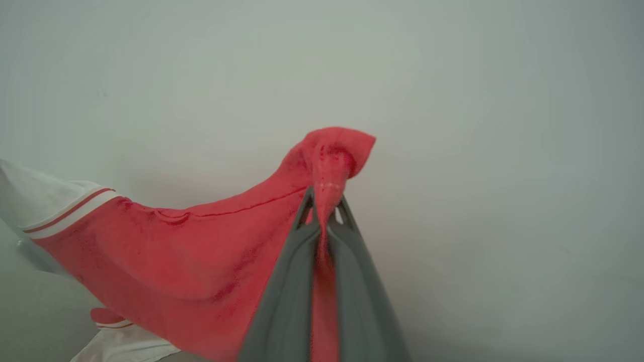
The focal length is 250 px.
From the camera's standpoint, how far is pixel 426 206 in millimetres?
237

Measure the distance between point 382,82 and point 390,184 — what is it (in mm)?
106

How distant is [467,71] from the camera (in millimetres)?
237

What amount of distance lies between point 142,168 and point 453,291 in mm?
420

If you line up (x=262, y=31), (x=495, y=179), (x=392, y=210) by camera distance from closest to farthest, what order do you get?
(x=495, y=179), (x=392, y=210), (x=262, y=31)

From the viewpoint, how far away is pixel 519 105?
224 mm

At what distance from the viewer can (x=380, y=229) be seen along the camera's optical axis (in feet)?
0.869

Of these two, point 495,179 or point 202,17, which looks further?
point 202,17

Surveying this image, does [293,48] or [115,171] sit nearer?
[293,48]

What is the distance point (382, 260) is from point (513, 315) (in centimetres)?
17.1

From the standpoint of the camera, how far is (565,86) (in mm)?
217

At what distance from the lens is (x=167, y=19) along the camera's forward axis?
0.294 metres

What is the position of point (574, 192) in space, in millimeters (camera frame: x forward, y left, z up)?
(195, -214, -13)

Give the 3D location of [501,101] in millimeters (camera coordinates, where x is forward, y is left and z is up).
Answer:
(228, -173, 72)

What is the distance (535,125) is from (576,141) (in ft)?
0.112

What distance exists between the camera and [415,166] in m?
0.222

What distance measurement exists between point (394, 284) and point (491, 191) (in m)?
0.161

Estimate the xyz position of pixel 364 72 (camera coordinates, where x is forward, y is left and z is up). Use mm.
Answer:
(259, -47, 111)

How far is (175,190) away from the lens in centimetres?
32.1

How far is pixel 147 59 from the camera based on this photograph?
11.69 inches

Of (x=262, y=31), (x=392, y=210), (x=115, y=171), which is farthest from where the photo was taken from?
(x=115, y=171)

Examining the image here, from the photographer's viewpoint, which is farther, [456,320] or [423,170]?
[456,320]

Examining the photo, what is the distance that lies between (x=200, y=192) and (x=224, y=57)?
0.169 metres
